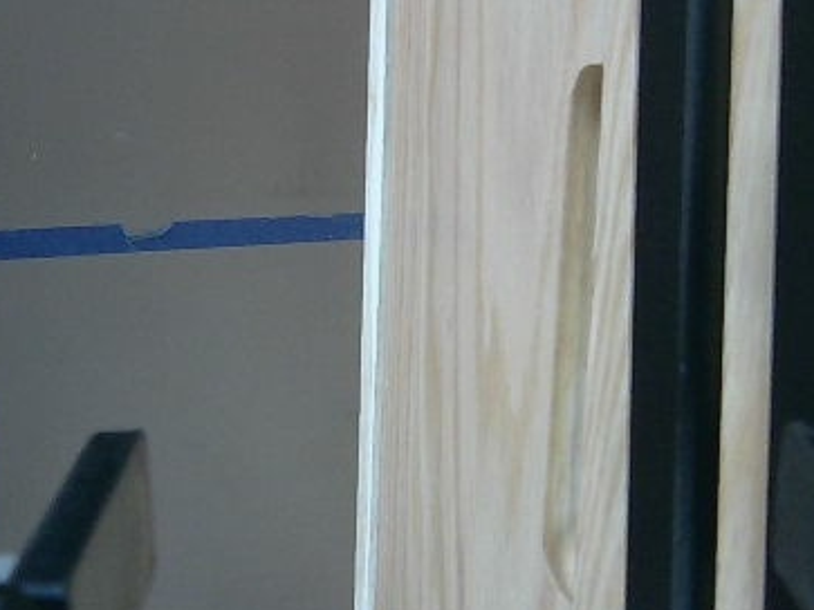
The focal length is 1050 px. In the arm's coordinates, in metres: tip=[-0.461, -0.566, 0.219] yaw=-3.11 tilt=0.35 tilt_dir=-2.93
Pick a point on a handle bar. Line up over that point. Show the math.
Handle bar: pixel (671, 344)
Spot straight below the gripper: (222, 240)
Error right in the picture: about 0.020 m
Error up in the picture: about 0.022 m (as if seen from straight overhead; perspective puts the point's pixel below the landing spot)
Picture right, in the arm's axes = (cos(yaw), sin(yaw)) = (cos(-3.11), sin(-3.11)) = (-1.000, -0.032)
Picture up, in the arm's axes = (-sin(yaw), cos(yaw)) = (0.032, -1.000)
Move = error right * picture right + error up * picture up = 0.020 * (-1.000, -0.032) + 0.022 * (0.032, -1.000) = (-0.019, -0.023) m
New position = tip + move = (-0.461, -0.566) + (-0.019, -0.023) = (-0.480, -0.589) m
Length of the move = sqrt((-0.019)^2 + (-0.023)^2) = 0.030 m
Already lined up (within 0.02 m)? 0.030 >= 0.02, so no
